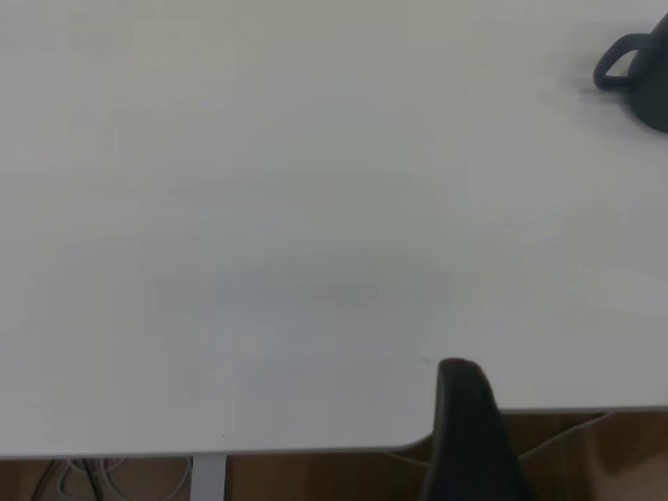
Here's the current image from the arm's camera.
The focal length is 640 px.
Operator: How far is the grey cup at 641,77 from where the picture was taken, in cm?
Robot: 53.6 centimetres.
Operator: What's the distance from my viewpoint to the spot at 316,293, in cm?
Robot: 49.5 centimetres.
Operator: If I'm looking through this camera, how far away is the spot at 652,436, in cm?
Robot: 118.5 centimetres.
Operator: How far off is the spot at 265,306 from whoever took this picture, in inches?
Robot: 19.3 inches.
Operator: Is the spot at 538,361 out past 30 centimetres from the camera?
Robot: Yes.
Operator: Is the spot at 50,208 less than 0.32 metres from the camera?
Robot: No.
